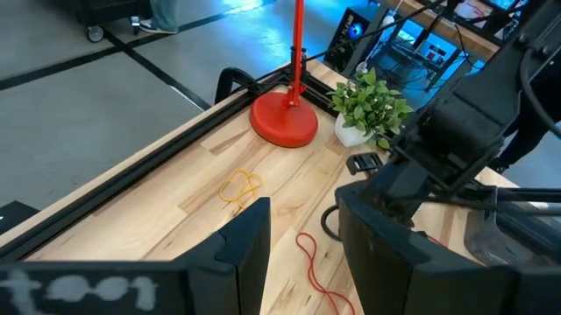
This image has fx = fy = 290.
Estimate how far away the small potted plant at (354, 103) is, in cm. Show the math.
Actual span ≈ 13.3 cm
Edges: (336, 88), (386, 131)
Span in the image = √((386 − 336)² + (131 − 88)²) = 66 px
Depth = focal length × actual span / span in the image = 290 × 13.3 / 66 = 58.4 cm
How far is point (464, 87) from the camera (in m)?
0.274
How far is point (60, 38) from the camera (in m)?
1.850
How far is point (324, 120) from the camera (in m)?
0.677
